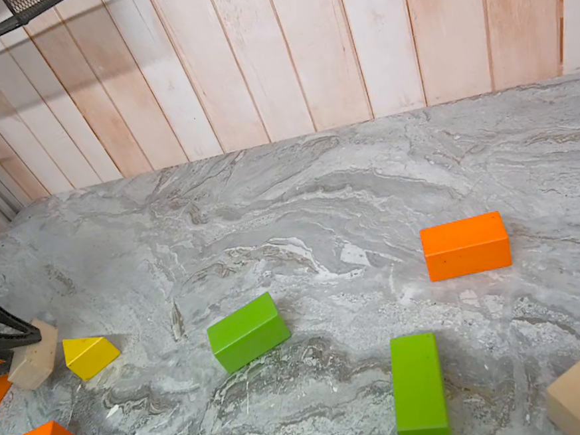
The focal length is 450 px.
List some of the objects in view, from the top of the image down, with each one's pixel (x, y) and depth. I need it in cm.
orange block: [481, 243], 32.6 cm
green block: [250, 333], 36.2 cm

